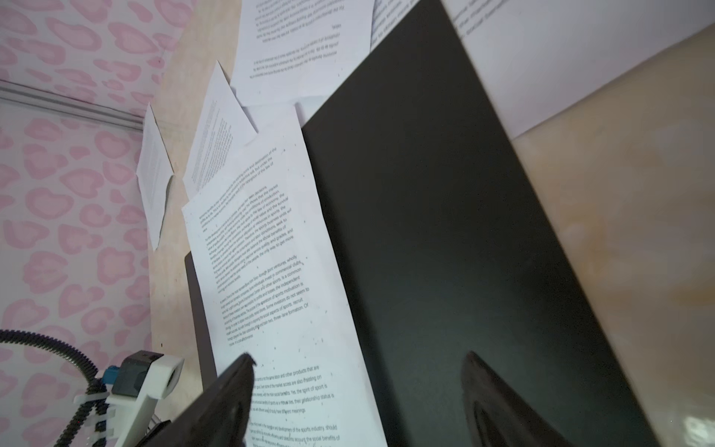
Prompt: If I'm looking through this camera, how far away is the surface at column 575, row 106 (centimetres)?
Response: I'd say 10.9 cm.

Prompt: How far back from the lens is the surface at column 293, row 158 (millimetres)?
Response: It's about 234 mm away.

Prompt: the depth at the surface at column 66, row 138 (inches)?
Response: Around 24.8 in.

